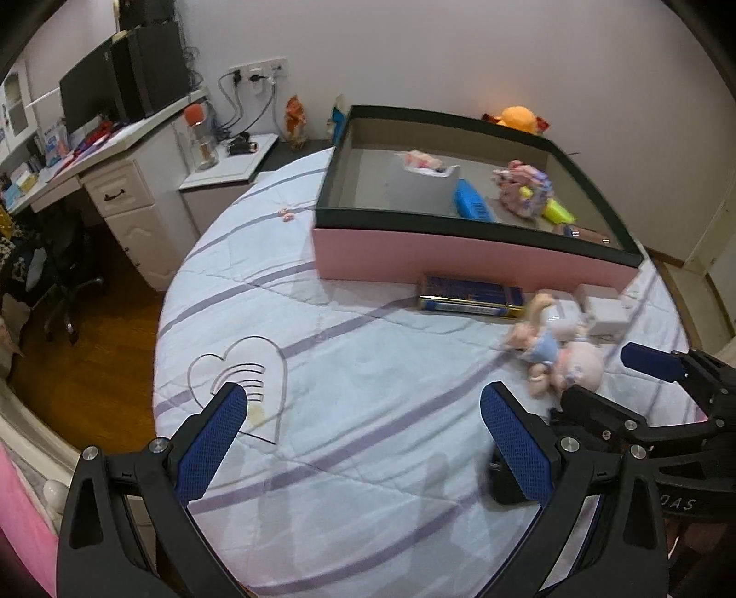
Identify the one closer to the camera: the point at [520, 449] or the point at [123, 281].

In this photo, of the point at [520, 449] and the point at [123, 281], the one closer to the camera is the point at [520, 449].

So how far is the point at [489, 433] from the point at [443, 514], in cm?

Going straight from the point at [489, 433] to the point at [443, 514] covers 5.3 cm.

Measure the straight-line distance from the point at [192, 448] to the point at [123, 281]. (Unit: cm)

The distance separating the point at [192, 448] and the point at [123, 281] is roughly 162.4 cm.

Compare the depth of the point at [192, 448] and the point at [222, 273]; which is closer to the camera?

In the comparison between the point at [192, 448] and the point at [222, 273], the closer to the camera is the point at [192, 448].

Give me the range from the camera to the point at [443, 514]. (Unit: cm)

In this image, the depth of the point at [443, 514] is roughly 11.1 cm.

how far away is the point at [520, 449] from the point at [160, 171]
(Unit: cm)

The vector from the point at [160, 171] to the point at [520, 449] has a length of 106.9 cm.

